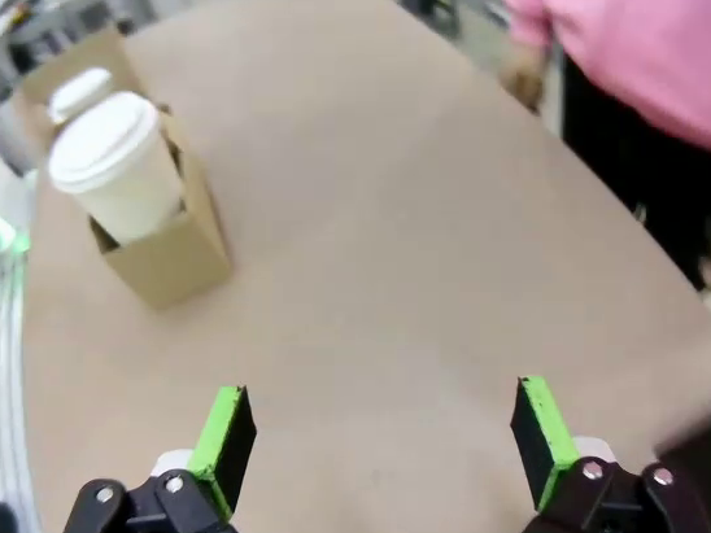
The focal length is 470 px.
Quick one: depth of the carrier at (170, 257), in inches? Just the number.
Answer: 14.6
How much distance separates the camera from pixel (271, 160), in inches? Just the number.
Answer: 19.5
What depth does the camera see pixel (305, 297) at, in inches? Just the number.
Answer: 15.5
